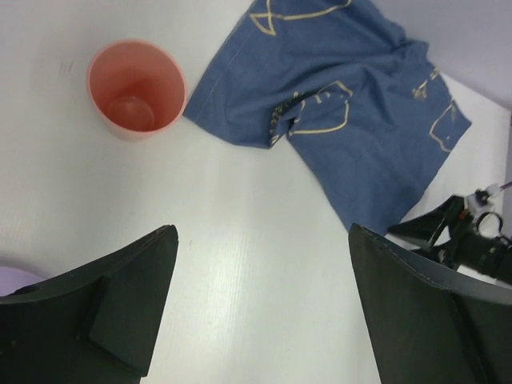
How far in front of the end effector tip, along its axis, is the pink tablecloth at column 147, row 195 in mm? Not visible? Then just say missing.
missing
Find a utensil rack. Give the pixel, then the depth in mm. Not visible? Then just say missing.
missing
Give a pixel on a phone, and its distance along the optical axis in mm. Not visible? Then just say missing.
missing
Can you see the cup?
yes
